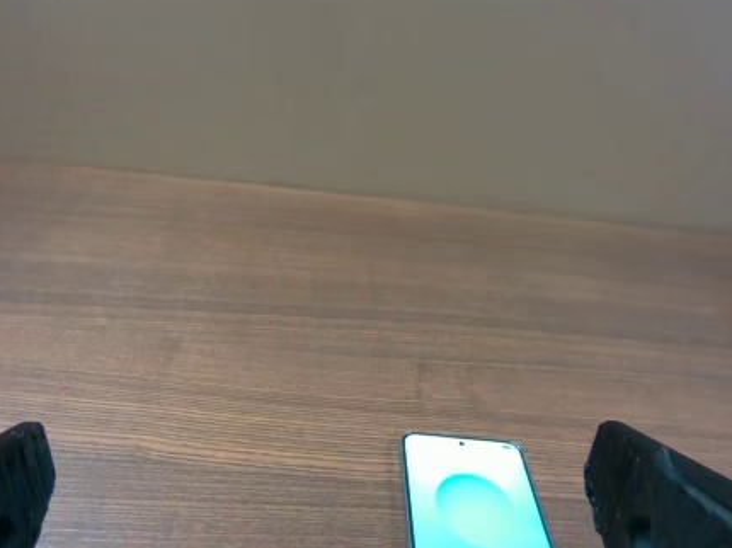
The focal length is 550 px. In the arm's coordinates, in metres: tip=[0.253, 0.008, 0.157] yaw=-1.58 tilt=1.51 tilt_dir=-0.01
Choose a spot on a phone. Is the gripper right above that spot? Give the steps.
Phone: pixel (477, 521)
Going straight down, the gripper lands: below the picture
Gap right in the picture ≈ 0.095 m
Gap up in the picture ≈ 0.107 m
Picture right, in the arm's axes = (cos(yaw), sin(yaw)) = (cos(-1.58), sin(-1.58)) = (-0.009, -1.000)
Picture up, in the arm's axes = (-sin(yaw), cos(yaw)) = (1.000, -0.009)
Move = gap right · picture right + gap up · picture up = 0.095 · (-0.009, -1.000) + 0.107 · (1.000, -0.009) = (0.106, -0.096) m
New position = tip + move = (0.253, 0.008) + (0.106, -0.096) = (0.359, -0.088) m
Length of the move = √(0.106² + (-0.096)²) = 0.143 m
Lined up (within 0.02 m)? 0.143 ≥ 0.02, so no
